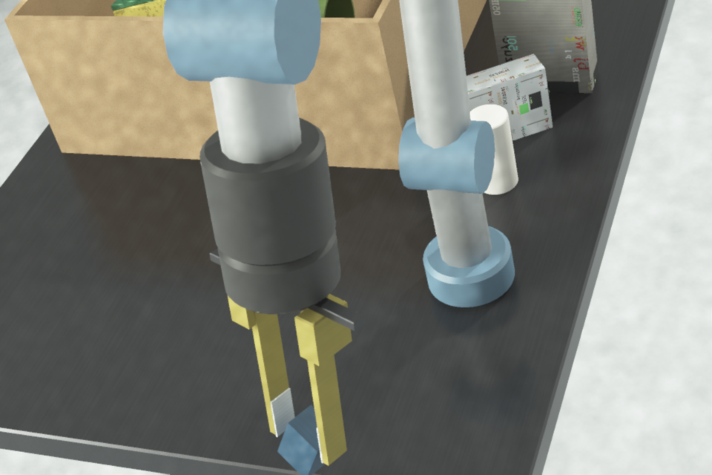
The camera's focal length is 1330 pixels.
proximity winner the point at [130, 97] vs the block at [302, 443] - The block at [302, 443].
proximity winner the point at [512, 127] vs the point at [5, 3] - The point at [512, 127].
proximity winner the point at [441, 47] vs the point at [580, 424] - The point at [441, 47].
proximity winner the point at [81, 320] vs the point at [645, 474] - The point at [81, 320].
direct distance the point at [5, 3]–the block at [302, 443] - 2.94m.
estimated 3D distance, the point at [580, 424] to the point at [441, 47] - 1.20m.
